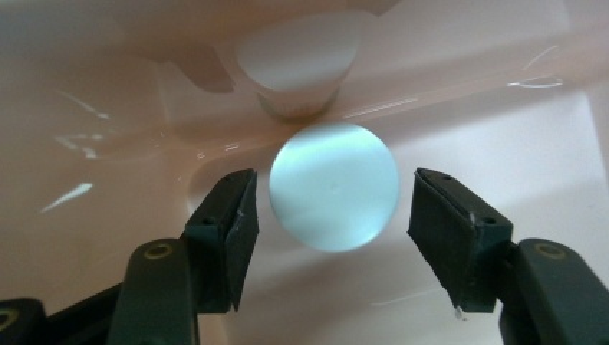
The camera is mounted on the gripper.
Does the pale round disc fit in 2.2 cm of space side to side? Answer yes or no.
No
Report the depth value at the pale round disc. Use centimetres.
Approx. 9.7 cm
